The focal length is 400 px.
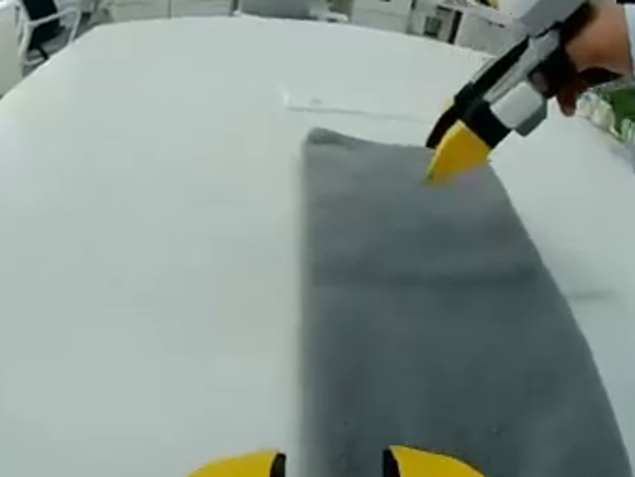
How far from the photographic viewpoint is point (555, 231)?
0.342 metres

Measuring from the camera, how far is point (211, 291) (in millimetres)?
236

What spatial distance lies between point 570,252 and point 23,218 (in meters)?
0.489

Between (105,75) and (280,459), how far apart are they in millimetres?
606

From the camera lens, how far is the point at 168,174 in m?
0.323

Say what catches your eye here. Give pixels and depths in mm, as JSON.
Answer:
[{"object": "grey towel", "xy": [438, 323], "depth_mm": 225}, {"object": "white table", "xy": [84, 230], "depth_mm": 261}]

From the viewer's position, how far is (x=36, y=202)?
27.8 centimetres

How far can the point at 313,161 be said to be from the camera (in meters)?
0.336

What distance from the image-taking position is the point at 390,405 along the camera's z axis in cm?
18.0

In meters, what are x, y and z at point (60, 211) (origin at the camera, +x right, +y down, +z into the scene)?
(-0.209, -0.026, 0.273)

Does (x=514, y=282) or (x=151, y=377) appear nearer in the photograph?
(x=151, y=377)

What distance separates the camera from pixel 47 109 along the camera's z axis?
418 millimetres

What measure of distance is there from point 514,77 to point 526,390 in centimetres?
18.8

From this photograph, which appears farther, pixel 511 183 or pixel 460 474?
pixel 511 183

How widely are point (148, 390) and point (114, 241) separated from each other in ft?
0.398

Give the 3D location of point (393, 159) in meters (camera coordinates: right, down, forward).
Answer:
(0.070, -0.074, 0.358)

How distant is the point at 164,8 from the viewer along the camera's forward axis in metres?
2.138

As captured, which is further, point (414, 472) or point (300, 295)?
point (300, 295)
